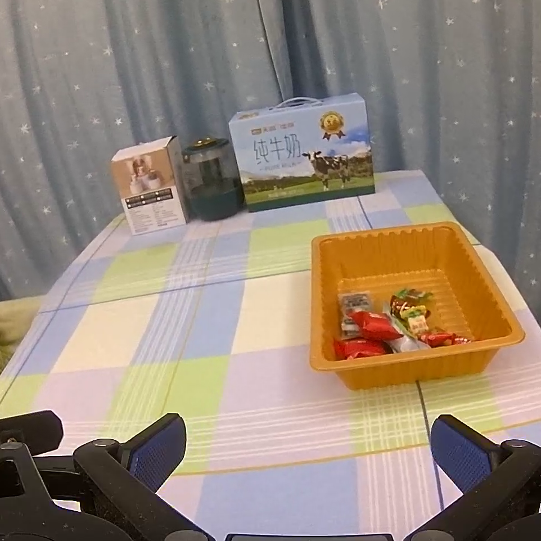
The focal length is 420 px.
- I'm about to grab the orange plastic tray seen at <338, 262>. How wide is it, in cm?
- 21.9 centimeters.
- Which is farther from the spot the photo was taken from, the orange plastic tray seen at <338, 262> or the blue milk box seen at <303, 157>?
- The blue milk box.
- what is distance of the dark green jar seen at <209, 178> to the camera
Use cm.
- 84.0 centimeters.
